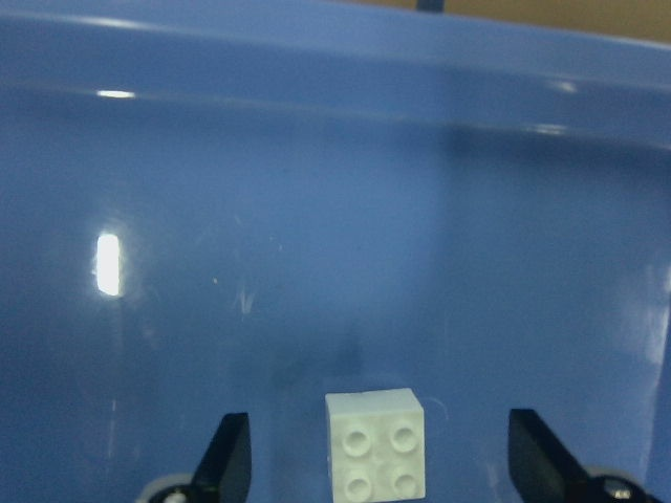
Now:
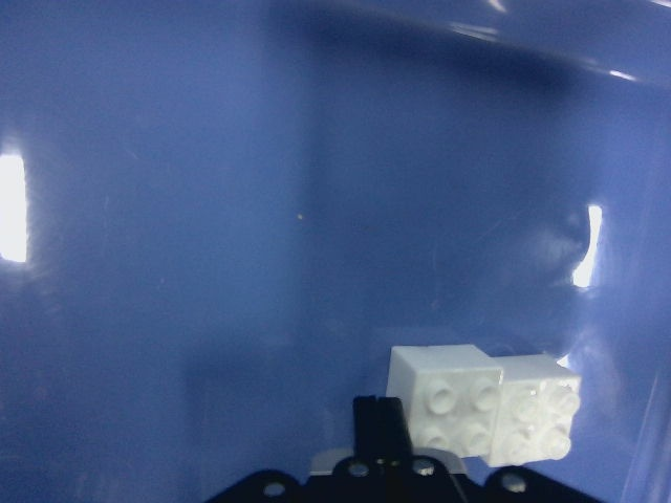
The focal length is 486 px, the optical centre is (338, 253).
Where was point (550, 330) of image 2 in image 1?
[496, 376]
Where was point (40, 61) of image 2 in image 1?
[16, 166]
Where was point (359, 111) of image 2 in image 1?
[272, 182]
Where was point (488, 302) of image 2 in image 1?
[421, 348]
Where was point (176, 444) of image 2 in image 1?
[130, 477]
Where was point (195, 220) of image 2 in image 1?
[137, 281]
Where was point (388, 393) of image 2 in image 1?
[324, 436]
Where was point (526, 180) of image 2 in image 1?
[446, 231]
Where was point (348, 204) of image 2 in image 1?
[270, 261]
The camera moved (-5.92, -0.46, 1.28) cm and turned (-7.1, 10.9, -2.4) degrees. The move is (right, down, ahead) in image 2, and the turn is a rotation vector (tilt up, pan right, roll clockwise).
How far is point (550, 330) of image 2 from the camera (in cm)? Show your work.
Match in image 1: (496, 376)
Lens distortion: small
With the camera's turn undone = (496, 376) rotated by (7.1, -10.9, 2.4) degrees = (392, 314)
Disparity in x = 392 - 550 = -158 px
Pixels from centre = 392 - 338 = 54 px
Depth = (focal length * move right - pixels from centre * move ahead) / disparity = (486 * (-5.92) - 54 * 1.28) / (-158) = (-2877.12 - 69.12) / (-158) = -2946.24 / (-158) = 18.6 cm
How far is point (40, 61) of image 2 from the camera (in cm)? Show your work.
Match in image 1: (16, 166)
Lens distortion: small
With the camera's turn undone = (16, 166) rotated by (7.1, -10.9, 2.4) degrees = (-148, 62)
Disparity in x = -148 - 40 = -188 px
Pixels from centre = -148 - 338 = -486 px
Depth = (focal length * move right - pixels from centre * move ahead) / disparity = (486 * (-5.92) - (-486) * 1.28) / (-188) = (-2877.12 - (-622.08)) / (-188) = -2255.04 / (-188) = 12.0 cm
